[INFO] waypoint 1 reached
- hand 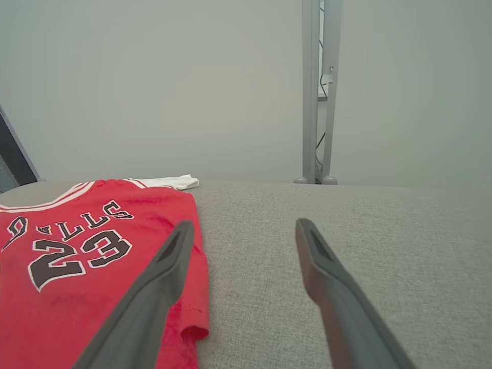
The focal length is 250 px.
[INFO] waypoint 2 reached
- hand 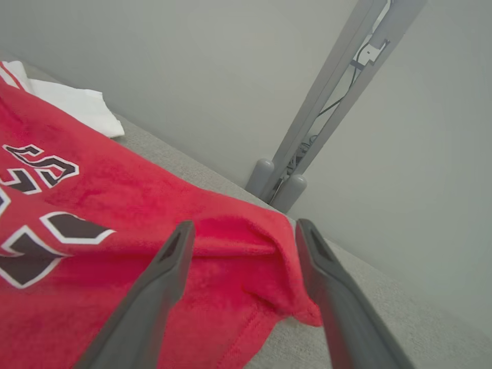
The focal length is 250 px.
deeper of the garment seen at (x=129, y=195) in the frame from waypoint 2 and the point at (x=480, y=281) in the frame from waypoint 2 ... point at (x=480, y=281) in the frame from waypoint 2
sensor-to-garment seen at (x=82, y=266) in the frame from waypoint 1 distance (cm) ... 23
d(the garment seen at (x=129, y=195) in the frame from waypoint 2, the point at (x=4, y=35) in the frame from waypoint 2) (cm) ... 70
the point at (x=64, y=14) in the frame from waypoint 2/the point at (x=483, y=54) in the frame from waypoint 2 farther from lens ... point at (x=64, y=14) in the frame from waypoint 2
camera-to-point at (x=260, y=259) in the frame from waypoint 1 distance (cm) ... 24
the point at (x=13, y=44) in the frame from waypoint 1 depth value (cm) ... 66
